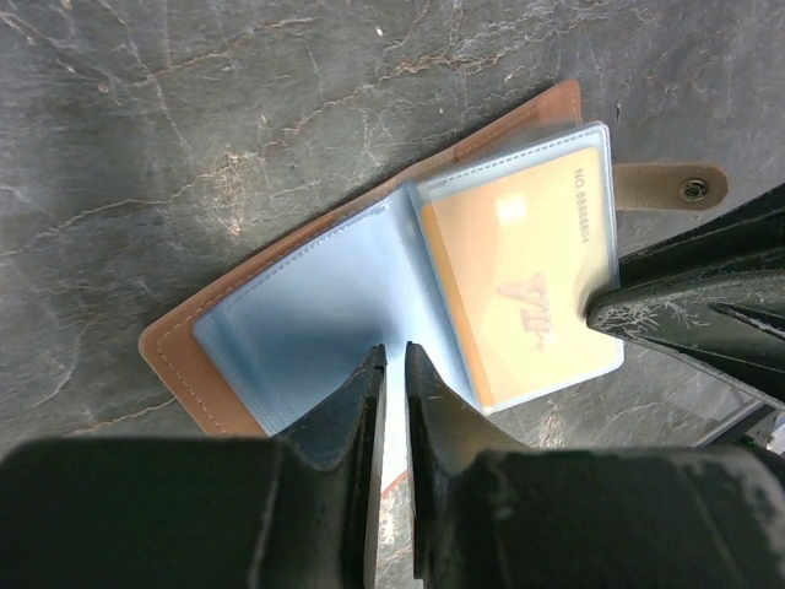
width of the yellow card?
Answer: 0.055 meters
Compute the depth of the yellow card in camera coordinates.
Answer: 0.151 meters
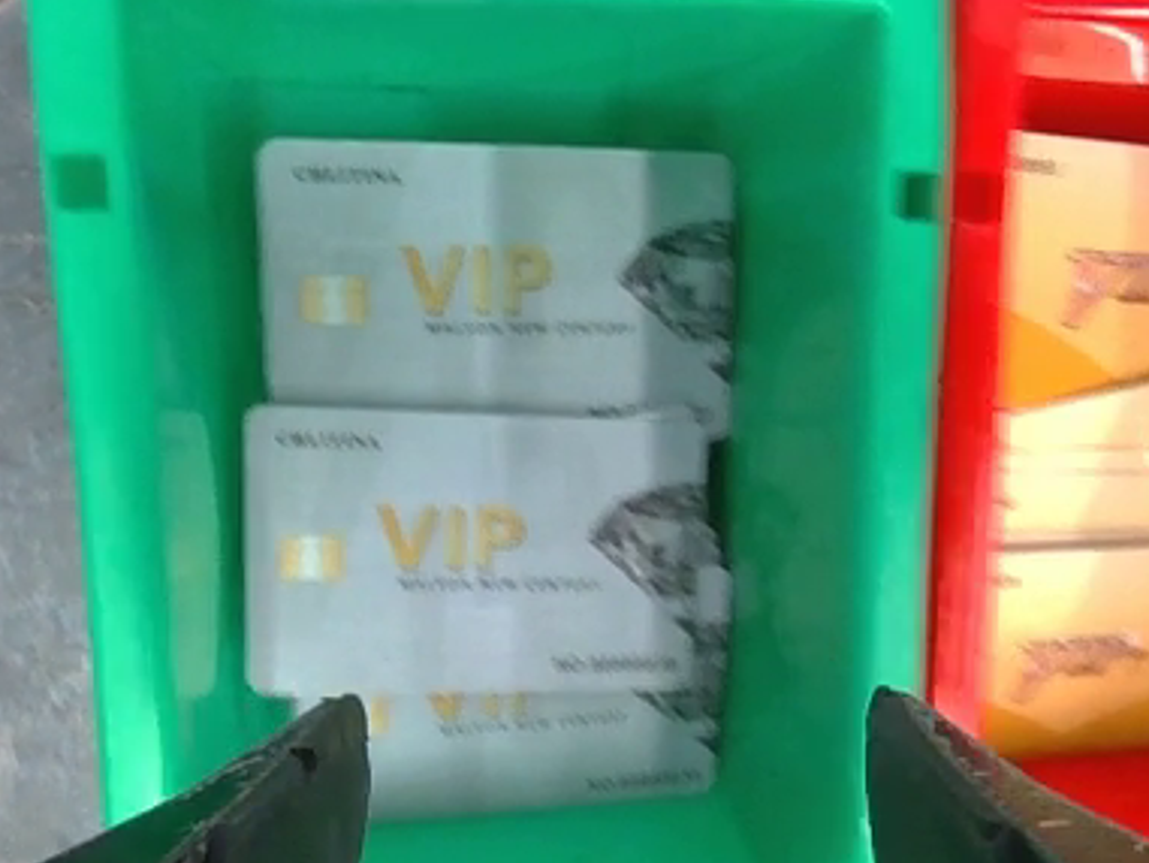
width of the card at (523, 279)?
Answer: 0.047 meters
Compute the depth of the card at (523, 279) in camera coordinates.
Answer: 0.219 meters
